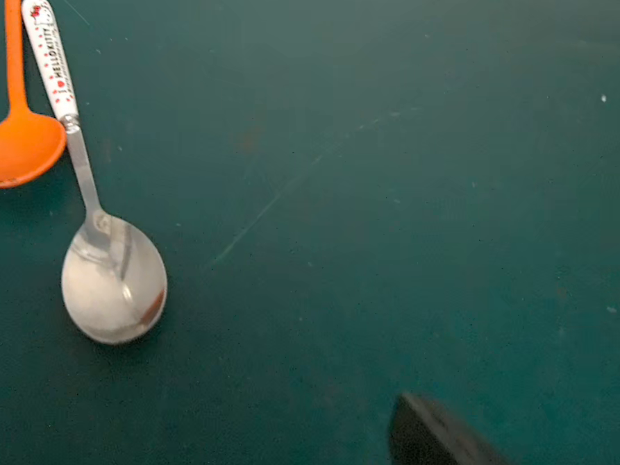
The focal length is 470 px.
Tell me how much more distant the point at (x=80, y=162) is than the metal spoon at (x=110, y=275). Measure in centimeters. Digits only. 3.3
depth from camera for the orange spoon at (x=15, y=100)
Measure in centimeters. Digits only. 17.9
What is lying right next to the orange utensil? A spoon with a Hello Kitty handle
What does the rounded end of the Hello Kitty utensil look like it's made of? It looks like it's made of shiny metal, probably stainless steel.
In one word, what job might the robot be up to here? Grasping
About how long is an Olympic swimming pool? An Olympic swimming pool is 50 metres long.
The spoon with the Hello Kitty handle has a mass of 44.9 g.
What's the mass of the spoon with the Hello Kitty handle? The spoon with the Hello Kitty handle has a mass of 44.9 g.
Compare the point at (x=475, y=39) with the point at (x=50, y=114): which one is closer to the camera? point at (x=50, y=114)
